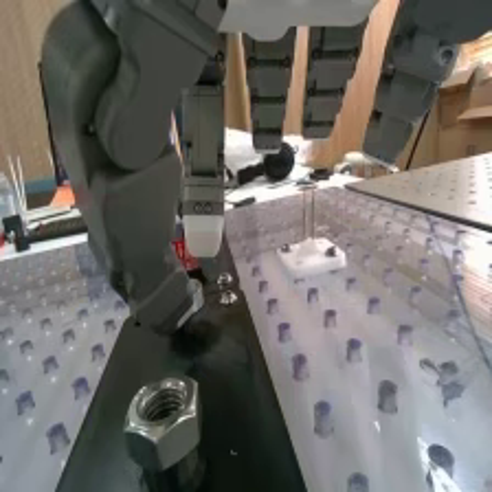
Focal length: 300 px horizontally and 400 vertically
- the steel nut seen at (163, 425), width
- 0.018 m
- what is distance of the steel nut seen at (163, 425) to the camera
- 0.074 m
